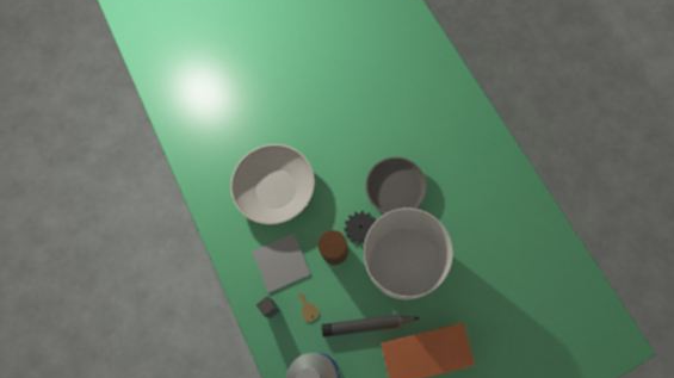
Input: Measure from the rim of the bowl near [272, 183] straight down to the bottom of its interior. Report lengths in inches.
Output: 1.3 inches
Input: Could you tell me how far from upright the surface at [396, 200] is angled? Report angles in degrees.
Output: 90 degrees
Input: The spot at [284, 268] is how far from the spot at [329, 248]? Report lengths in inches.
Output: 3.7 inches
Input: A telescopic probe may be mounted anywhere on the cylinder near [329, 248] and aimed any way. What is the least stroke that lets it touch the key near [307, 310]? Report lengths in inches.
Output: 2.3 inches
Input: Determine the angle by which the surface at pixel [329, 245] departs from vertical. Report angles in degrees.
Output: 90 degrees
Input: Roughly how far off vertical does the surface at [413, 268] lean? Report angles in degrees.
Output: 90 degrees
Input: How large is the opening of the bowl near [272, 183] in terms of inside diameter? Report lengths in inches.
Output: 4.9 inches
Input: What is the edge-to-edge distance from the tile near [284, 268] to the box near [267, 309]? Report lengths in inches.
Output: 0.4 inches
